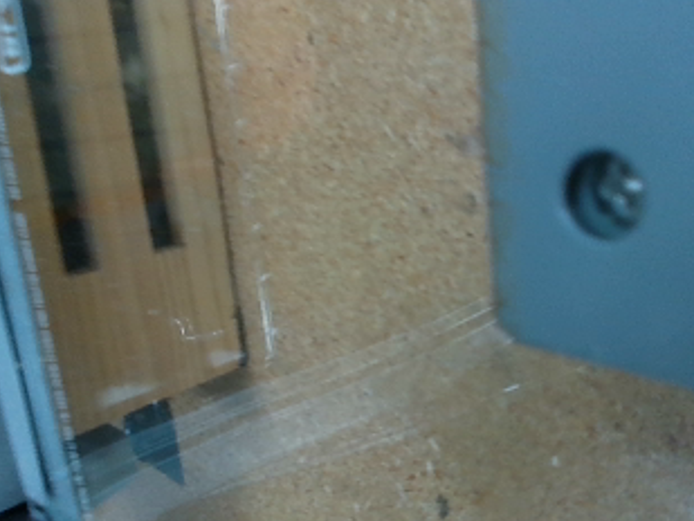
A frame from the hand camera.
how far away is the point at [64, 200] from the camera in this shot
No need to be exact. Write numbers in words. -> eighteen centimetres
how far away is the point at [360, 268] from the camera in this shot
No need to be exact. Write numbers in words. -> seventeen centimetres
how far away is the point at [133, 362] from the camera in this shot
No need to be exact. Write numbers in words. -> twenty centimetres
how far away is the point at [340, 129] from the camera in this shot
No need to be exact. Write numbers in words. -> sixteen centimetres
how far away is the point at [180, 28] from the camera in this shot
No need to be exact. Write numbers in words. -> twenty centimetres
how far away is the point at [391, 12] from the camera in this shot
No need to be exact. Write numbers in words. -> fourteen centimetres
